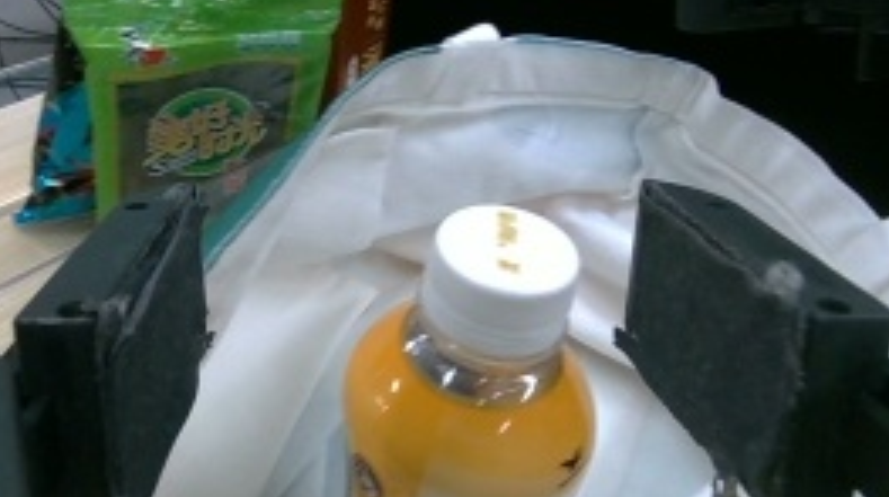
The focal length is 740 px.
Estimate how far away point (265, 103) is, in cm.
34.4
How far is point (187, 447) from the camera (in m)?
0.27
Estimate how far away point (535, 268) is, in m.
0.14
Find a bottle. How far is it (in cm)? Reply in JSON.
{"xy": [474, 417], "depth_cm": 15.1}
